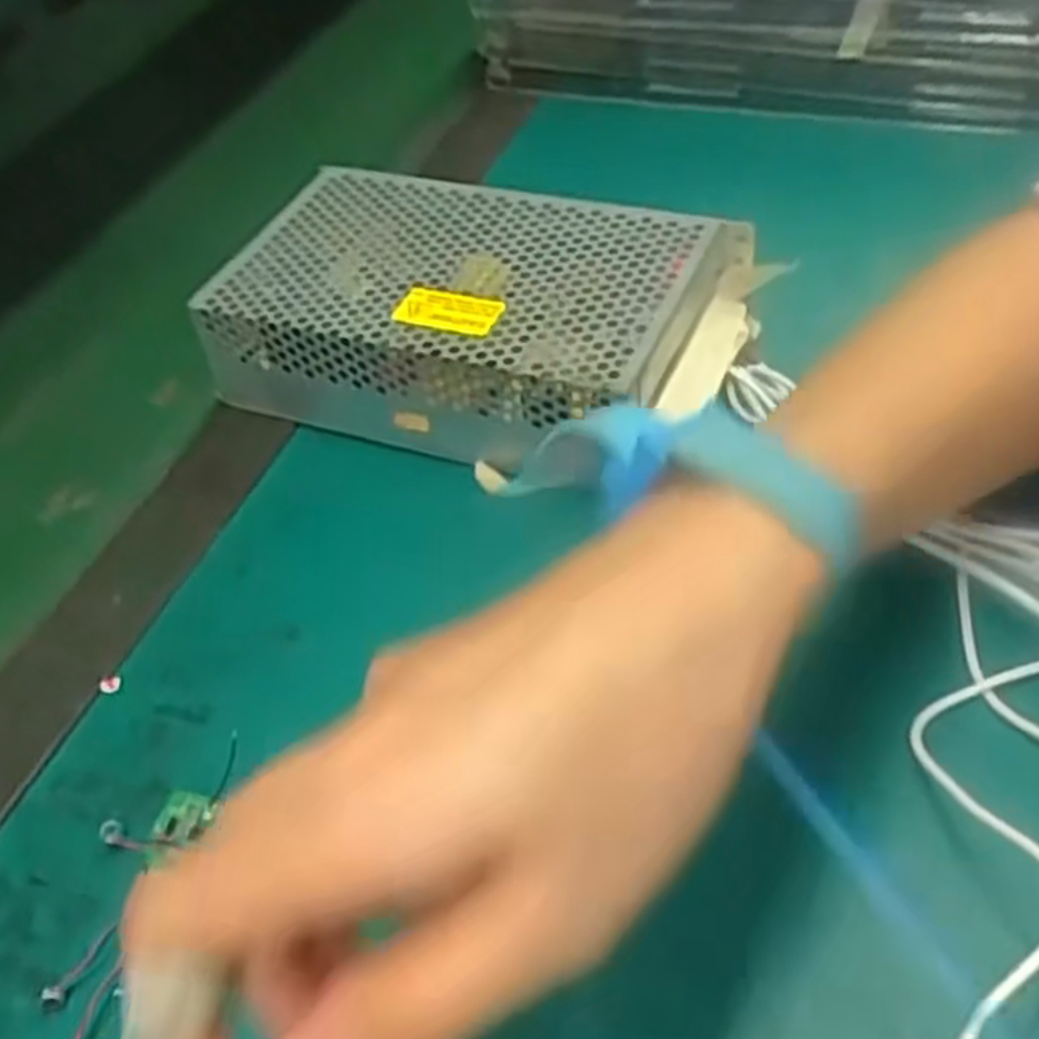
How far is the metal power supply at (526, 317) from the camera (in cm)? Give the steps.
Edge pixels: (201, 287), (734, 359)
Actual size ≈ 21.6 cm
Size in the image = √((734 − 201)² + (359 − 287)²) = 538 px
Focal length ≈ 1070 px
Depth = focal length × actual size / size in the image = 1070 × 21.6 / 538 = 43.0 cm
